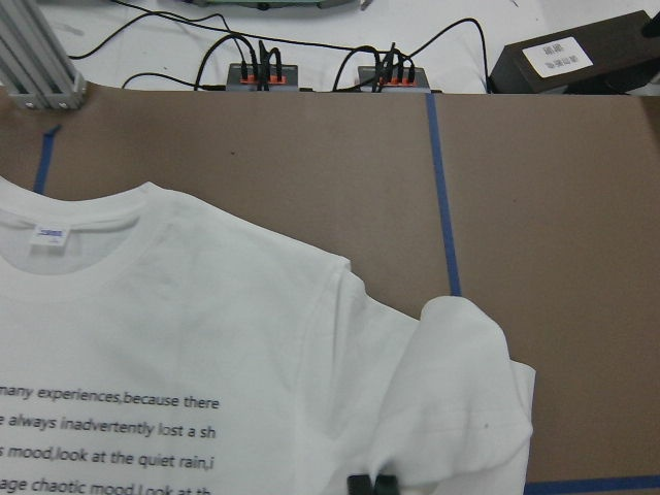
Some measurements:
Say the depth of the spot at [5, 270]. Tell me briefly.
Roughly 43.1 cm from the viewpoint.
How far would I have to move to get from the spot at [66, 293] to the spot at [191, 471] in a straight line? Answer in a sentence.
I'd say 19.2 cm.
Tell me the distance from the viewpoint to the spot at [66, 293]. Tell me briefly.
Somewhere near 42.6 cm.
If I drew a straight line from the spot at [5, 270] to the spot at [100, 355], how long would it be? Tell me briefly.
Estimated: 12.3 cm.
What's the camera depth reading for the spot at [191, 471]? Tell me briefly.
Somewhere near 37.8 cm.
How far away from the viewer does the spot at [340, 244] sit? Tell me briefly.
Around 46.1 cm.
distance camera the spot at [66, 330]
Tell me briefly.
Roughly 41.4 cm.
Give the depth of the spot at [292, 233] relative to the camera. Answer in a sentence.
I'd estimate 46.2 cm.
